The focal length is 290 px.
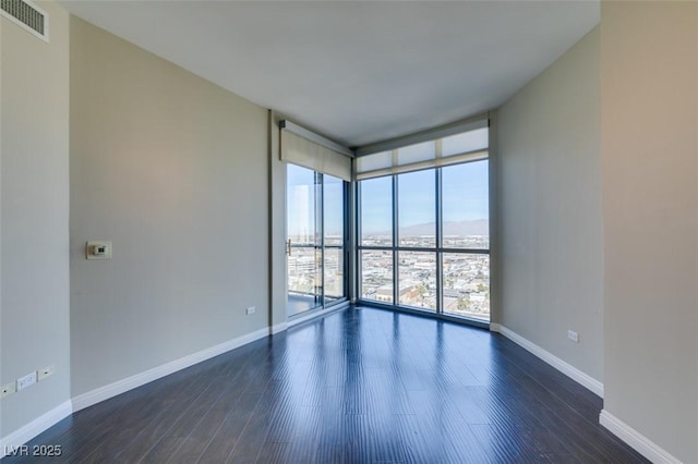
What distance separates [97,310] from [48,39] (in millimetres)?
1930

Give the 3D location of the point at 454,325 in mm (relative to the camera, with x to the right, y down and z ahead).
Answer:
(1507, 1335, 4160)

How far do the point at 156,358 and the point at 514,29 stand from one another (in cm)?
407

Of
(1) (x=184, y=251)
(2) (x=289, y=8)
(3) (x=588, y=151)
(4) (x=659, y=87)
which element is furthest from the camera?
(1) (x=184, y=251)

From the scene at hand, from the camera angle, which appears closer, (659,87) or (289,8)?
(659,87)

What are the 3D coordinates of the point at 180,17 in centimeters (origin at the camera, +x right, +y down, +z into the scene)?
(-124, -157, 213)

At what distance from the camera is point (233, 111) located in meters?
3.36

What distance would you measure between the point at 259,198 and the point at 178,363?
196cm

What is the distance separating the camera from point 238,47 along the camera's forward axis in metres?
2.47

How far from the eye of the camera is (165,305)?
2.68m

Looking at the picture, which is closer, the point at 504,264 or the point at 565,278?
the point at 565,278

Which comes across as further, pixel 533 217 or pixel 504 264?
pixel 504 264

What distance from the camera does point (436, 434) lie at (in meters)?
1.84

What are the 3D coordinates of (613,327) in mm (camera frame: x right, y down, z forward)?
(1704, 615, 1872)

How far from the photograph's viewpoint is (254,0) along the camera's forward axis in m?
1.96

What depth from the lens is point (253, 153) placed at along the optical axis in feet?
11.8

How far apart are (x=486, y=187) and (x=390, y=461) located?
11.3ft

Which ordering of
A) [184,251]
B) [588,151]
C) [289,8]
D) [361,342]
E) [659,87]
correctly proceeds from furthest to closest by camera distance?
1. [361,342]
2. [184,251]
3. [588,151]
4. [289,8]
5. [659,87]

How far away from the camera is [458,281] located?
4316 mm

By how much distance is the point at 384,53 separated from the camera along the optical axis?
8.35 feet

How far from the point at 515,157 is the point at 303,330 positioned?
3465 mm

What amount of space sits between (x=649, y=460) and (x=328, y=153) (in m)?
4.58

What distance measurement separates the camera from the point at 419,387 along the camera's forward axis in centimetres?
242
